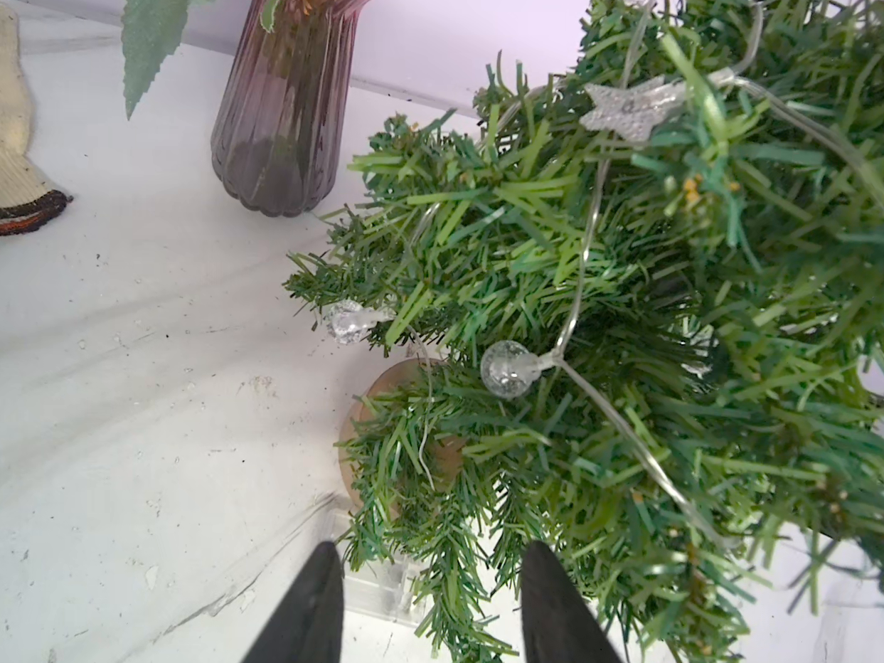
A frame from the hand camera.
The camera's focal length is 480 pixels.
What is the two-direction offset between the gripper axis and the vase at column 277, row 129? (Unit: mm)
left: 115 / up: 33

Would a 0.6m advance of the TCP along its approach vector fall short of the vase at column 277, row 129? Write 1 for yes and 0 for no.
0

